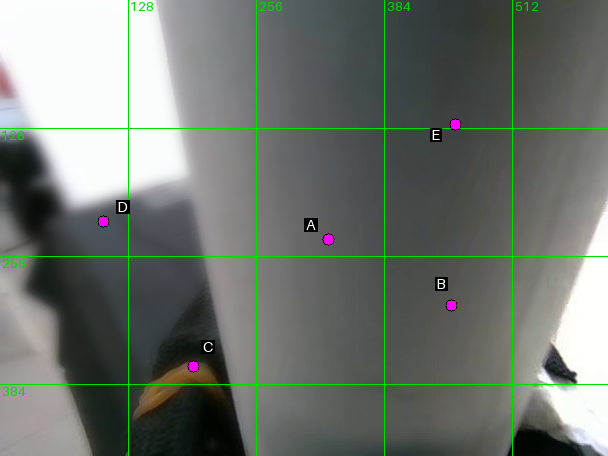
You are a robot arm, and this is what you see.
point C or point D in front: Point C.
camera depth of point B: 1.9 inches.
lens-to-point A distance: 1.8 inches.
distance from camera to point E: 1.5 inches.
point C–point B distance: 1.7 inches.
